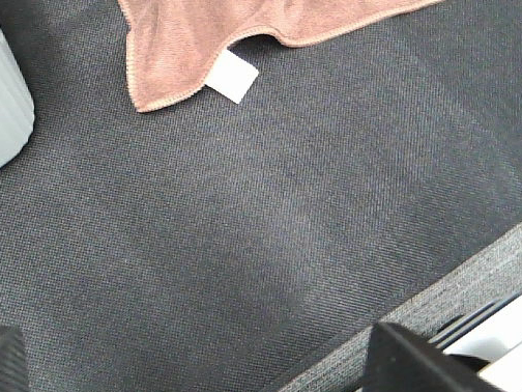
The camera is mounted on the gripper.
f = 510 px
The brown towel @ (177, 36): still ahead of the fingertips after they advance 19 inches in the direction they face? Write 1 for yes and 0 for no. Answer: 0
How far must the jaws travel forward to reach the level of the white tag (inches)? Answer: 10.4 inches
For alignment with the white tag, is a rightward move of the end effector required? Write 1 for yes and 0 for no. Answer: 1
